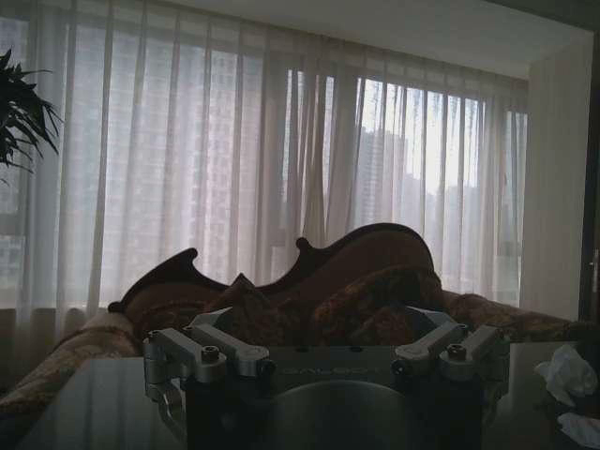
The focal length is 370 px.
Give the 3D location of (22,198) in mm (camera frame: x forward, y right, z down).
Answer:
(2063, -1561, -171)

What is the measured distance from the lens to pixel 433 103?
2838 mm

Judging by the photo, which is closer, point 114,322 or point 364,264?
point 114,322

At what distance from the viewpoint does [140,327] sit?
1.429m

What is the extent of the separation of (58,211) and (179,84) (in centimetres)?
103.7

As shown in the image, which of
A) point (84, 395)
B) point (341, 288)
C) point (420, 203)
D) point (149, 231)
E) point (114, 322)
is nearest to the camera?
point (84, 395)

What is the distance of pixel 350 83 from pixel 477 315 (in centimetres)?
181.3

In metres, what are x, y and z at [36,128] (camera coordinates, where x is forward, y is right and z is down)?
(1.708, -1.231, -0.466)

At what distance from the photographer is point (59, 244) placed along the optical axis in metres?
2.099

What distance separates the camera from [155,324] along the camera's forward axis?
1.419 meters

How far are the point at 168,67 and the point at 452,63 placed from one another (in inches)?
76.11

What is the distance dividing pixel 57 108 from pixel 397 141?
221.7 cm

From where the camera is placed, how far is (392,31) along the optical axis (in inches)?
87.55

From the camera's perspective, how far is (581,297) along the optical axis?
6.722ft

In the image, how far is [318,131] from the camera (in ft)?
8.360

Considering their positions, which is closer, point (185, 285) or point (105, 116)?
point (185, 285)

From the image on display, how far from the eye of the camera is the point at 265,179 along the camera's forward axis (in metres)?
2.448

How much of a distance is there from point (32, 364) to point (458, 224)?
9.842 ft

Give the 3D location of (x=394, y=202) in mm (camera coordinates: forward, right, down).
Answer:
(2746, 701, -199)

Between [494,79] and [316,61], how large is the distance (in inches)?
61.07

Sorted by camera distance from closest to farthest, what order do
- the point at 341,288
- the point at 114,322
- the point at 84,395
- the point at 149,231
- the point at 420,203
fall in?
1. the point at 84,395
2. the point at 114,322
3. the point at 341,288
4. the point at 149,231
5. the point at 420,203

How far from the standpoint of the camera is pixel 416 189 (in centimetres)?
279.5

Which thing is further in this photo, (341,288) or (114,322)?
(341,288)
